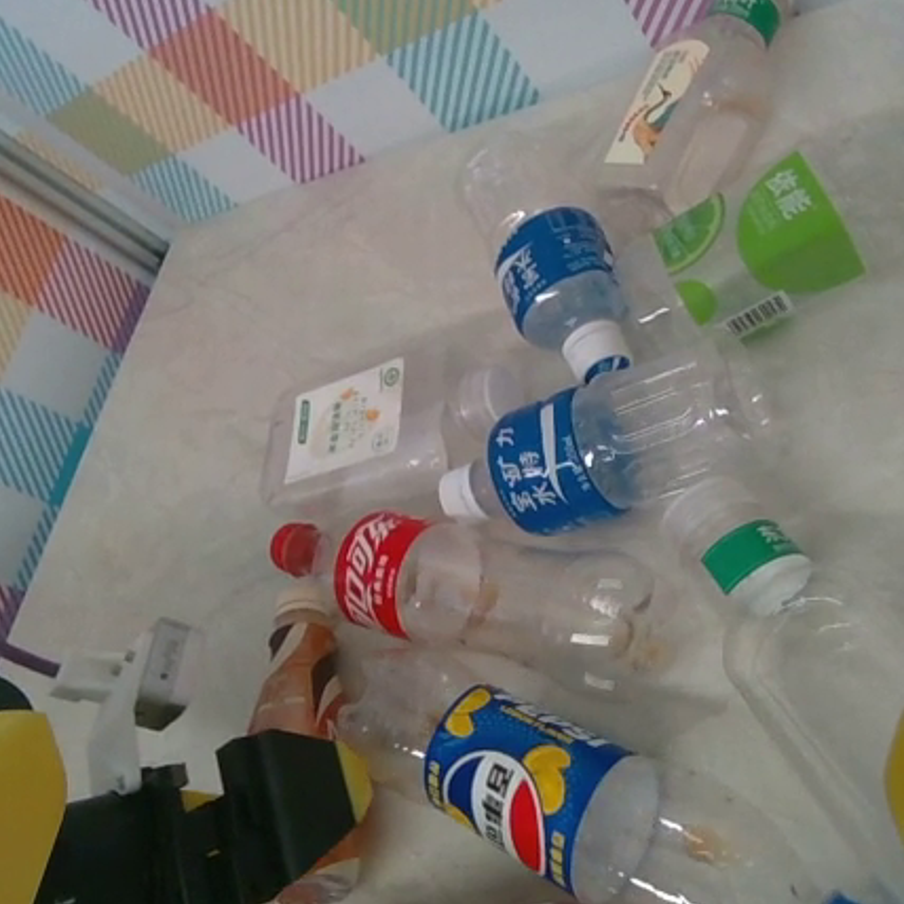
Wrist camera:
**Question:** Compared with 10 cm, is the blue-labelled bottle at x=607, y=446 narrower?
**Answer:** yes

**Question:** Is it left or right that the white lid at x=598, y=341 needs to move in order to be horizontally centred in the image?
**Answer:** left

